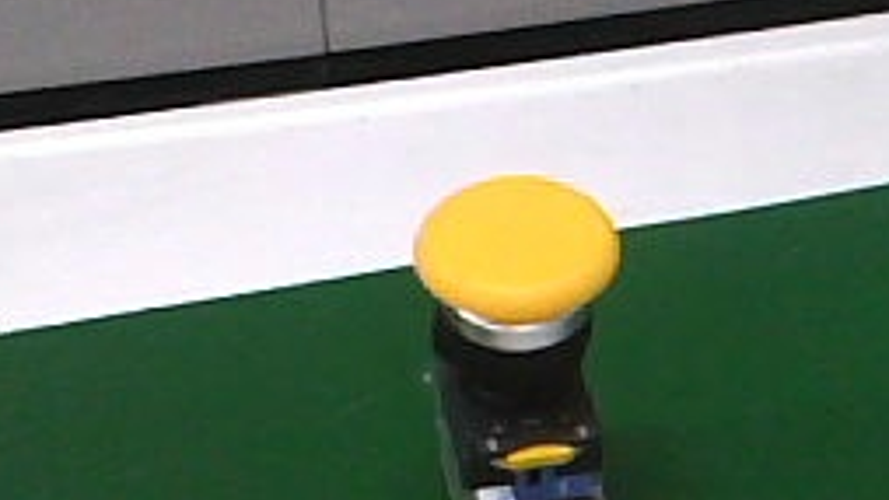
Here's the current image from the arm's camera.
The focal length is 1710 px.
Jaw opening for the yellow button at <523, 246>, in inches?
1.4 in.
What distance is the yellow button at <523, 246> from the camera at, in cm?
30.3 cm.
